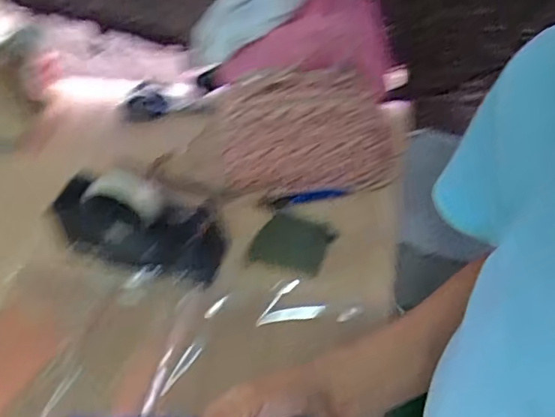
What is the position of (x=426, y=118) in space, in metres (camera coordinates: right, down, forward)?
(0.265, -0.159, 1.048)

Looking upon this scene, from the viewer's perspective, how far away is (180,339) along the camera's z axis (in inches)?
29.44

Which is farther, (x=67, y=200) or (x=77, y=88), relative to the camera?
(x=77, y=88)

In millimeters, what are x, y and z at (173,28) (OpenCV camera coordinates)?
(-188, -326, 1064)

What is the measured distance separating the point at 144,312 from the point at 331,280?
0.241m

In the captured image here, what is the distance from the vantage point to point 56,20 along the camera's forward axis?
105.4cm

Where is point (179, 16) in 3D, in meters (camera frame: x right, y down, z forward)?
(-0.174, -0.340, 1.045)

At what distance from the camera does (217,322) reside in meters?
0.756

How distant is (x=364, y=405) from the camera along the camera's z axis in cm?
42.5

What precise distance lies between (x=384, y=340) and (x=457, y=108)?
0.705 metres

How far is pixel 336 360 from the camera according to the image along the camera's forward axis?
433 mm

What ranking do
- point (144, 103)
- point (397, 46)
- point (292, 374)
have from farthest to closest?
1. point (144, 103)
2. point (397, 46)
3. point (292, 374)

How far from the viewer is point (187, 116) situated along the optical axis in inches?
40.28

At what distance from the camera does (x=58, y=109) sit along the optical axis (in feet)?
3.220

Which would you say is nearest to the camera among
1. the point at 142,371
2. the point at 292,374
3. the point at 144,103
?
the point at 292,374

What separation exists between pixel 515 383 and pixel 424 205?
56.6 centimetres

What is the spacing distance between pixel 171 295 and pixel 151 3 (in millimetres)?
551

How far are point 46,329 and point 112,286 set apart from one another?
0.310ft

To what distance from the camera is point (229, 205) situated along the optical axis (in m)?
0.845

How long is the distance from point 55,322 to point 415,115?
0.675 meters

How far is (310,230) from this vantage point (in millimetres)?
808

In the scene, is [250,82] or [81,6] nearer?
[250,82]

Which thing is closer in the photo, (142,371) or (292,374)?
(292,374)
